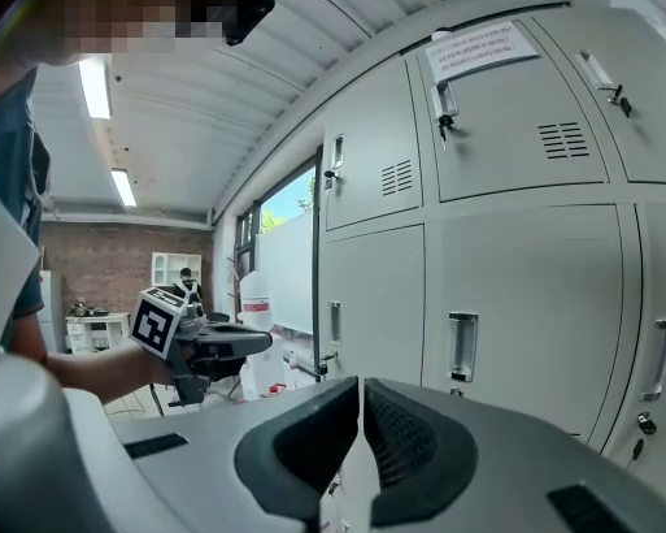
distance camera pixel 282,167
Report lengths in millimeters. 2272 mm
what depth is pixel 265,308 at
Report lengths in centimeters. 157.0 cm
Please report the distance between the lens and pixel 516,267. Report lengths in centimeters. 20.1 cm
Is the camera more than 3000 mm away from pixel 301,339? no
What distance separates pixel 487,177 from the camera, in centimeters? 23.6 cm
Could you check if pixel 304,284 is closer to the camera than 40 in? no
